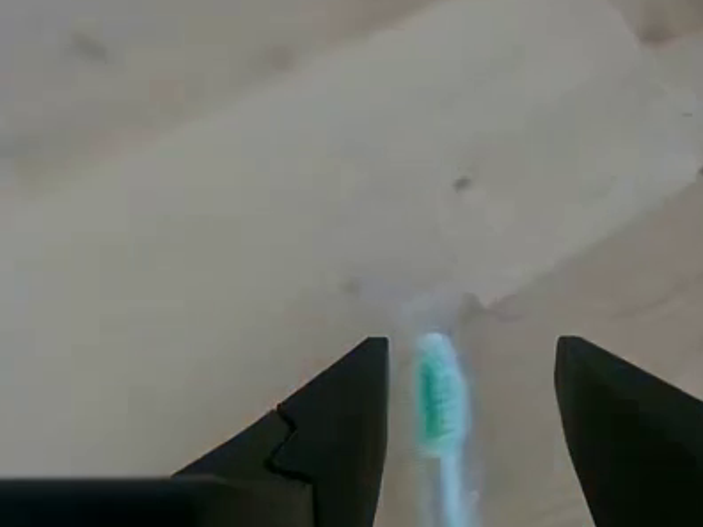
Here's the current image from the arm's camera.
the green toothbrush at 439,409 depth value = 0.156 m.
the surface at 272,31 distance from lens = 0.175 m.
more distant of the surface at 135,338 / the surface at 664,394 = The surface at 135,338.
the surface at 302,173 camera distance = 0.168 m.
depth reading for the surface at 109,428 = 0.154 m.
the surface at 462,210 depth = 0.170 m.
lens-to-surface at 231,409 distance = 0.156 m.
